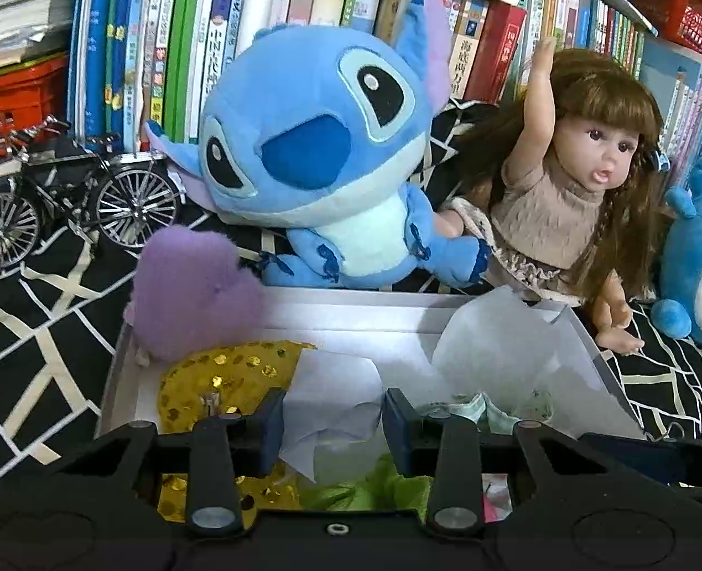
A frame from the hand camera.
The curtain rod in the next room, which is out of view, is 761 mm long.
1. The long-haired doll near 578,188 to the purple plush near 193,293, how far? Use a full sentence.
The 3D distance between the long-haired doll near 578,188 and the purple plush near 193,293 comes to 27.9 centimeters.
2. What distance separates the white box near 357,312 from the model bicycle near 69,193? Use a full sentence.
The Euclidean distance from the white box near 357,312 to the model bicycle near 69,193 measures 22.8 centimeters.
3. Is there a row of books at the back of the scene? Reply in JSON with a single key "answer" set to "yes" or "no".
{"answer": "yes"}
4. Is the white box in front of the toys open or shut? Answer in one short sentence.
The white box is open.
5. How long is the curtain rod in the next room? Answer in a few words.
761 mm
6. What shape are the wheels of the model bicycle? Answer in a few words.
Round, like circles
